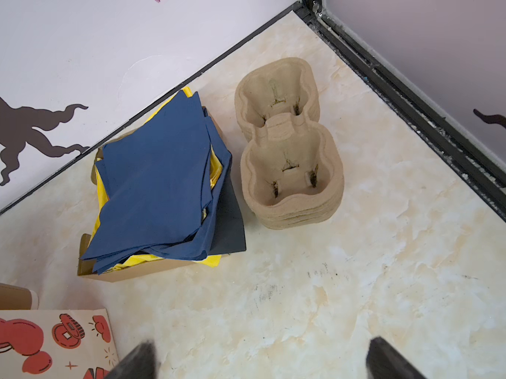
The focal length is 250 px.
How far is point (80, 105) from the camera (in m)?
0.494
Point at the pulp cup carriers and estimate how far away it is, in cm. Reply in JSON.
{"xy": [288, 154], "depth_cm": 30.5}
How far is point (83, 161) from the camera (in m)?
0.514
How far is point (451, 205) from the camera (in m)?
0.282
